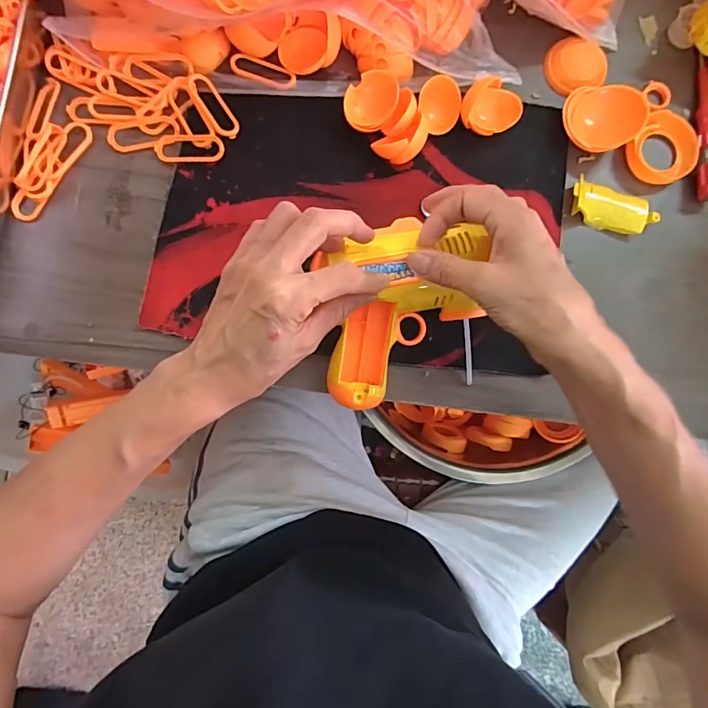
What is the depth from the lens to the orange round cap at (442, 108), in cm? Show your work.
Edges: (438, 74), (438, 135)
Physical size across the view: about 5.0 cm
Size in pixels = 135 - 74 = 61 px
Focal length: about 450 px
Depth = focal length * physical size / size in pixels = 450 * 5.0 / 61 = 36.9 cm
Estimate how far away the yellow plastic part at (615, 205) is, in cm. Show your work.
Edges: (572, 187), (660, 220)
Physical size across the view: about 7.8 cm
Size in pixels = sqrt((660 - 572)^2 + (220 - 187)^2) = 94 px
Depth = focal length * physical size / size in pixels = 450 * 7.8 / 94 = 37.3 cm
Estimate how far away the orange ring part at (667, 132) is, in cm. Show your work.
Edges: (662, 109), (662, 186)
Physical size across the view: about 6.5 cm
Size in pixels = 186 - 109 = 77 px
Depth = focal length * physical size / size in pixels = 450 * 6.5 / 77 = 38.0 cm
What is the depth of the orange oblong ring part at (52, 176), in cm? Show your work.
Edges: (81, 123), (13, 217)
Physical size across the view: about 9.0 cm
Size in pixels = sqrt((81 - 13)^2 + (217 - 123)^2) = 116 px
Depth = focal length * physical size / size in pixels = 450 * 9.0 / 116 = 34.9 cm
